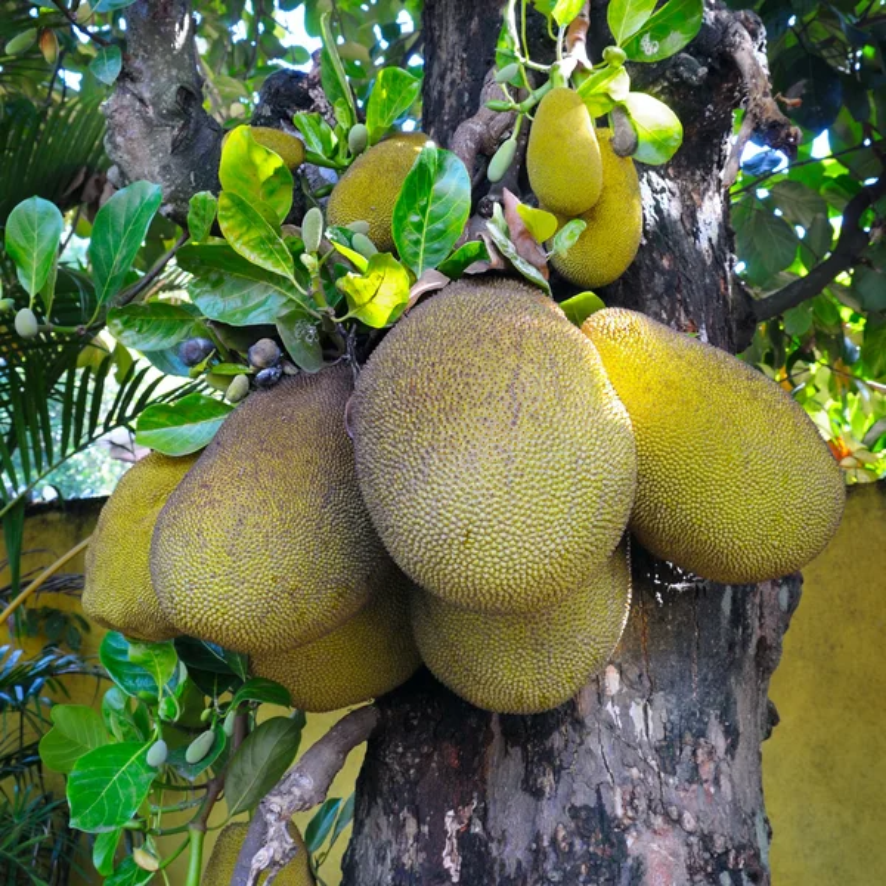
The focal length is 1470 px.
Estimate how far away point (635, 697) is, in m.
1.589
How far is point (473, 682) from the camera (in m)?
1.536
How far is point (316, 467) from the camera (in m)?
1.546
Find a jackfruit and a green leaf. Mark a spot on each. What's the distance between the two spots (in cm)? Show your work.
Jackfruit: pixel (492, 448), depth ≈ 138.7 cm
Green leaf: pixel (431, 208), depth ≈ 160.7 cm
Offset in the image plane ≈ 26.7 cm
Depth offset = 160.7 - 138.7 = 22.0 cm
Straight-line distance = √(offset in the image plane² + depth offset²) = √(26.7² + 22.0²) = 34.6 cm
